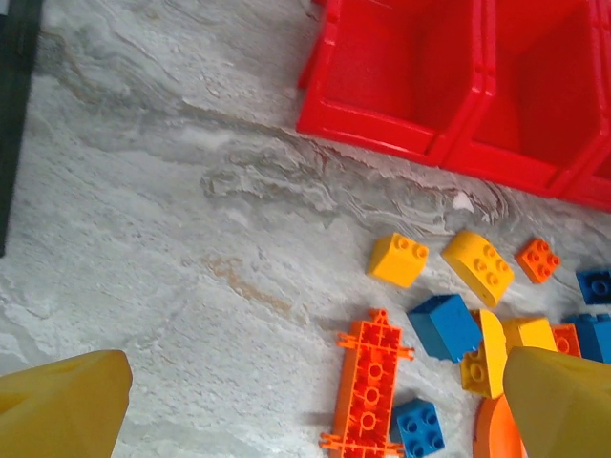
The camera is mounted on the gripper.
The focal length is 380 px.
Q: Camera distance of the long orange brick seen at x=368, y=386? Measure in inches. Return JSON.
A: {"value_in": 10}
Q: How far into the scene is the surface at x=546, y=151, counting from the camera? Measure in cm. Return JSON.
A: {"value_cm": 34}
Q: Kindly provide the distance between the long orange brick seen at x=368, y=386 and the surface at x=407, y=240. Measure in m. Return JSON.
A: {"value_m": 0.11}
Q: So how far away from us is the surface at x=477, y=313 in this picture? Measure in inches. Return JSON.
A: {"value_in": 11}
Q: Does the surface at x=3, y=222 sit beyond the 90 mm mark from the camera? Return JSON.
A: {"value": true}
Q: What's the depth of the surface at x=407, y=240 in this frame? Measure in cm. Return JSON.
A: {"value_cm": 28}
